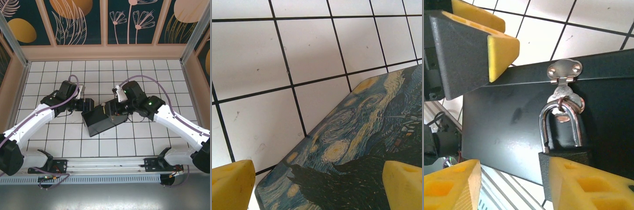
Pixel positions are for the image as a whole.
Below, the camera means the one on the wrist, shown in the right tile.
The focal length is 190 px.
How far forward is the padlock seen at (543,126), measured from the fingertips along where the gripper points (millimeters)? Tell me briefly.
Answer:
Something like 30mm.
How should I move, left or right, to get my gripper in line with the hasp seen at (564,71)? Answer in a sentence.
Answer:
Pretty sure it's right.
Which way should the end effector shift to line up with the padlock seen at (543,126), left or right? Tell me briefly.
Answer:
Hmm, right.
